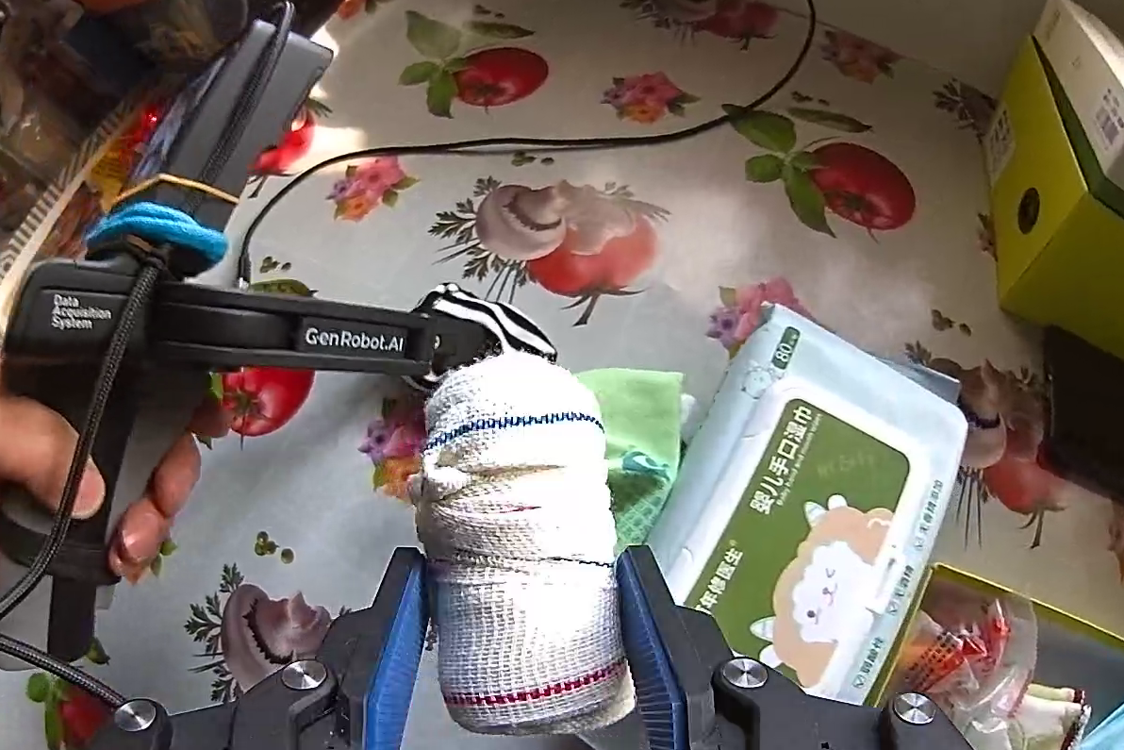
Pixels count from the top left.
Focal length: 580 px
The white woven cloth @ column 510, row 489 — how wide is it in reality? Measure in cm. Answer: 3.8 cm
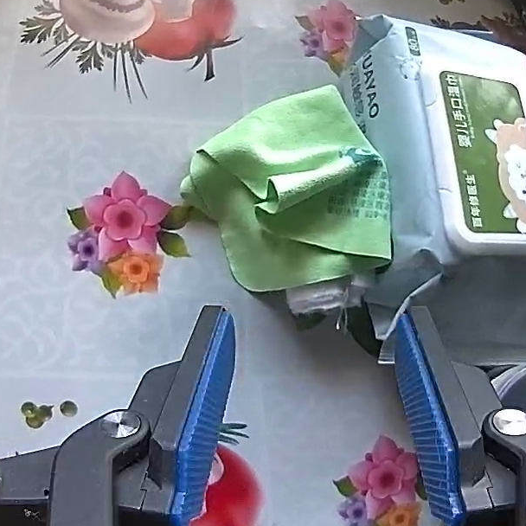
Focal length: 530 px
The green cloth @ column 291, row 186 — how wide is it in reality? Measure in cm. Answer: 8.3 cm
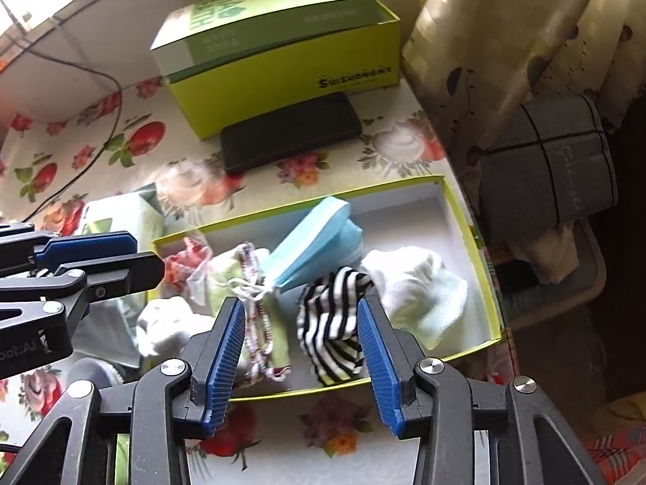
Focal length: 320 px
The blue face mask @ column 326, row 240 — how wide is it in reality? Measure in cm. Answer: 4.4 cm
